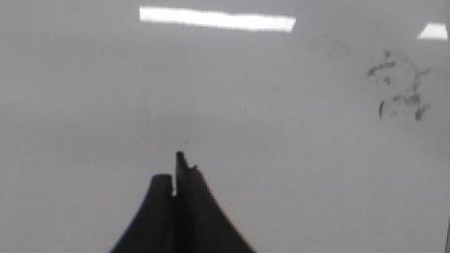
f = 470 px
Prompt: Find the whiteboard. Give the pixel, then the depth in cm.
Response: (9,101), 40 centimetres

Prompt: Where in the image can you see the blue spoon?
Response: not found

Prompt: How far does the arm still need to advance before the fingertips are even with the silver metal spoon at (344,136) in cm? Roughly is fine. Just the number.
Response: silver metal spoon not visible

